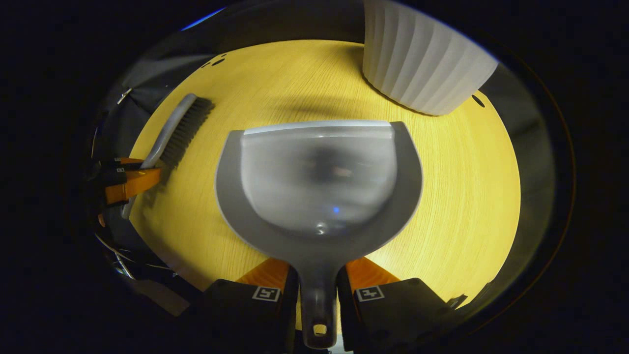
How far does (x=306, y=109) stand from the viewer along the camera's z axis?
20.3 centimetres

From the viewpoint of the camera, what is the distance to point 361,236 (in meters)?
0.136

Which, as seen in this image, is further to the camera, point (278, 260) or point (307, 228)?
point (307, 228)

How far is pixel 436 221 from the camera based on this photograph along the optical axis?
15.7 centimetres

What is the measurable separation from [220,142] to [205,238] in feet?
0.533

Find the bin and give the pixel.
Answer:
[420, 64]

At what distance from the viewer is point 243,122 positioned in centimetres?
20.5

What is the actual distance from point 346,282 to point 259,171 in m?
0.151

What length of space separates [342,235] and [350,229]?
0.034ft

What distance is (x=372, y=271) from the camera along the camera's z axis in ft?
0.293

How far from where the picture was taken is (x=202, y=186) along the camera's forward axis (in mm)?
185

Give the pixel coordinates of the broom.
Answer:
[175,131]

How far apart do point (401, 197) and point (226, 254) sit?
22.4cm

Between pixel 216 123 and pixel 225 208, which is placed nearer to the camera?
pixel 225 208

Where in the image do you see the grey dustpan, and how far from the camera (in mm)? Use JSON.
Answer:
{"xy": [319, 182], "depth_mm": 166}

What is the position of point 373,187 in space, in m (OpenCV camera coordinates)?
(0.062, 0.008, 0.160)

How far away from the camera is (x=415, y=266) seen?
0.476 feet

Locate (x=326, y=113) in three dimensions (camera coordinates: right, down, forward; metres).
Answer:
(0.014, -0.106, 0.200)

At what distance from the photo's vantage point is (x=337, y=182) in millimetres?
165
